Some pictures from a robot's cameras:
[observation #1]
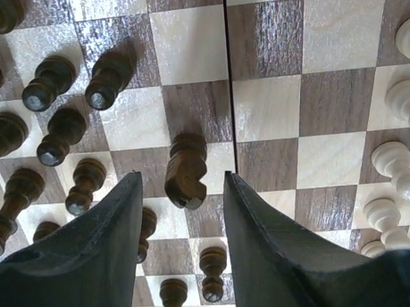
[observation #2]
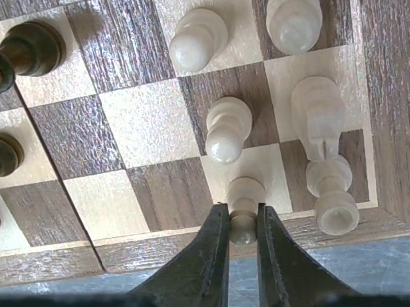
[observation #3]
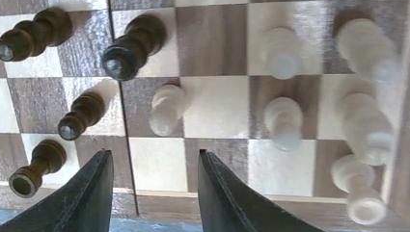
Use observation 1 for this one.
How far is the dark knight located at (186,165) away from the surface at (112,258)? 7.2 cm
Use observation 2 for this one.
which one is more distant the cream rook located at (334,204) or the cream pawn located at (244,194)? the cream pawn
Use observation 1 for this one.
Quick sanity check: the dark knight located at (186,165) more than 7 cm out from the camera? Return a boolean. true
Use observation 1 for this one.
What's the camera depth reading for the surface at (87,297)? 6.7 cm
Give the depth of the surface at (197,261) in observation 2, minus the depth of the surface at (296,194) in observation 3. -11.0 cm
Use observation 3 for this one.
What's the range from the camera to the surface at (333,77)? 17.8 cm
